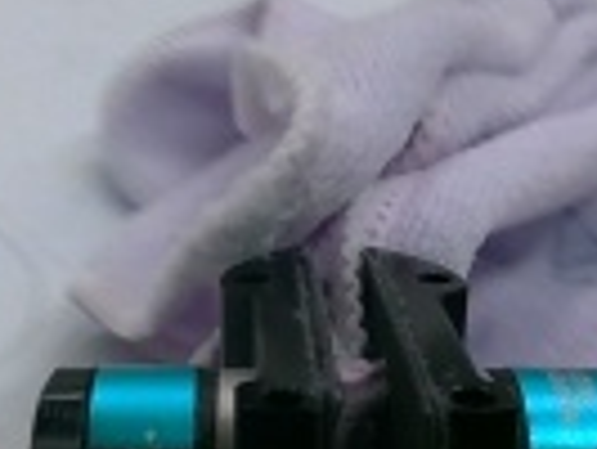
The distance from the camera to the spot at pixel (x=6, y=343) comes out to 20 centimetres.
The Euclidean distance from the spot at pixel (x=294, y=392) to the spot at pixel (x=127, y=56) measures 23 centimetres.
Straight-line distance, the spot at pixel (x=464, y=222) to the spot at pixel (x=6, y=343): 11 centimetres.
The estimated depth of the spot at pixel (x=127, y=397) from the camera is 8 centimetres.
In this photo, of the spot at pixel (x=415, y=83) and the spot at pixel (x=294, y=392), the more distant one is the spot at pixel (x=415, y=83).
